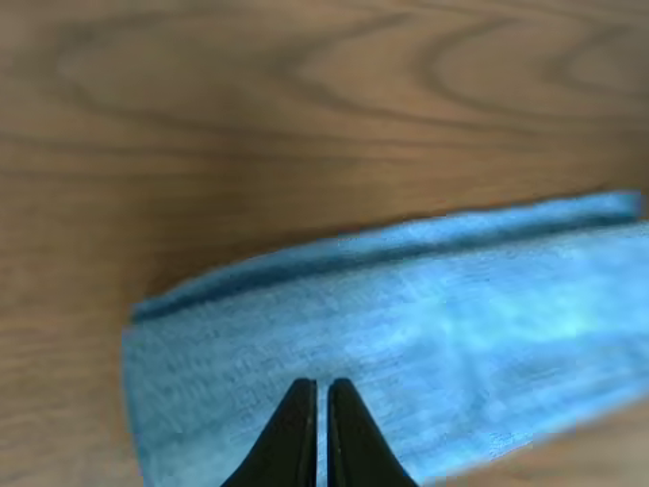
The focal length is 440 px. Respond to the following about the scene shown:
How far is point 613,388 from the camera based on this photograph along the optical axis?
0.234 metres

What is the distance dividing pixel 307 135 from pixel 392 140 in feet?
0.164

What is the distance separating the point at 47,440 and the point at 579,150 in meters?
0.333

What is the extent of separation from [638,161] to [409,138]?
18.0 centimetres

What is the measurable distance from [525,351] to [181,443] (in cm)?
17.0

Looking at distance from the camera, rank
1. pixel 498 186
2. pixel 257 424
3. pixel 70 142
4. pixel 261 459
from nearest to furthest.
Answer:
pixel 261 459, pixel 257 424, pixel 70 142, pixel 498 186

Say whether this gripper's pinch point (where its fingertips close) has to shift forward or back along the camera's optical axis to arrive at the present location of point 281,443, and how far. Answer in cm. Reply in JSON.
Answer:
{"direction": "back", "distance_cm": 3.1}

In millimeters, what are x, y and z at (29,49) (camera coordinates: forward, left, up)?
(199, 136, 89)

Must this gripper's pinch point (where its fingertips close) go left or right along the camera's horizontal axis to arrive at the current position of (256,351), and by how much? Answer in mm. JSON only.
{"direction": "left", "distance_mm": 25}

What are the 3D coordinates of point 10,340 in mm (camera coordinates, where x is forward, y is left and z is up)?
(170, 124, -38)

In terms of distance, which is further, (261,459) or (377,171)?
(377,171)

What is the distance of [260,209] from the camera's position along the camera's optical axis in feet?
0.704

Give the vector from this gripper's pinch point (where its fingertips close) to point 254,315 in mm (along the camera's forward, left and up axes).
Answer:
(77, 26, 6)

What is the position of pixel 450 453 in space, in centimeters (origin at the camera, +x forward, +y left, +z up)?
(19.9, -5.8, -9.6)

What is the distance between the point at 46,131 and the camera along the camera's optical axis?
193mm

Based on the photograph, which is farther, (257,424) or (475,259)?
(475,259)

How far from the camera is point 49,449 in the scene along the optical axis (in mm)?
166

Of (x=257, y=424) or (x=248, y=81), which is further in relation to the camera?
(x=248, y=81)

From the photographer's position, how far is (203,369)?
15.9 centimetres

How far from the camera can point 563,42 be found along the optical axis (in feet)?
1.026

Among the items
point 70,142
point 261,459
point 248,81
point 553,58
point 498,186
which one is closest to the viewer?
point 261,459

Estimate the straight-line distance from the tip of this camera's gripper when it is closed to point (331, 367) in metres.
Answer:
0.091

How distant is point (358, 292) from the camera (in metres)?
0.193

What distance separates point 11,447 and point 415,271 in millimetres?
178

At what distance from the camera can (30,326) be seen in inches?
6.83

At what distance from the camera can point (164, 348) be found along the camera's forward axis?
0.508 feet

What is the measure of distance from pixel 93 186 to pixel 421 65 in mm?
196
